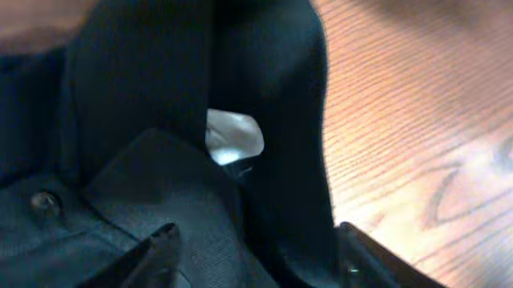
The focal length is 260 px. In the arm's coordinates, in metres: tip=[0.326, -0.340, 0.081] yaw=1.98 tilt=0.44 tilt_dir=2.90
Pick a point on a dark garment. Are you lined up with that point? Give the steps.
Dark garment: at (163, 59)
Going straight down, the gripper lands at: (225, 185)
Error right in the picture ≈ -0.035 m
Error up in the picture ≈ 0.075 m
Picture right, in the arm's axes = (cos(yaw), sin(yaw)) = (cos(1.98), sin(1.98)) = (-0.398, 0.917)
Picture up, in the arm's axes = (-sin(yaw), cos(yaw)) = (-0.917, -0.398)
Move = error right × picture right + error up × picture up = -0.035 × (-0.398, 0.917) + 0.075 × (-0.917, -0.398) = (-0.055, -0.062) m
Target = tip + move = (0.326, -0.340) + (-0.055, -0.062) = (0.271, -0.402) m
Distance to move = √((-0.055)² + (-0.062)²) = 0.083 m
Lined up (within 0.02 m)? 0.083 ≥ 0.02, so no
